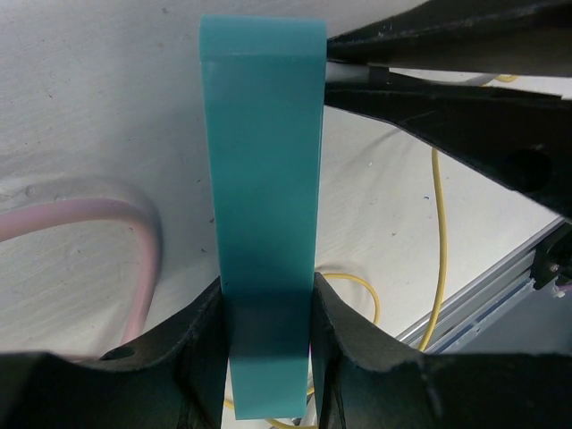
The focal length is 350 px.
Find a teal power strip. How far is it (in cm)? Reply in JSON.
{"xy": [263, 64], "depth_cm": 8.3}
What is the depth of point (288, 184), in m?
0.10
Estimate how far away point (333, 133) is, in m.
0.17
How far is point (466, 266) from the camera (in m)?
0.30
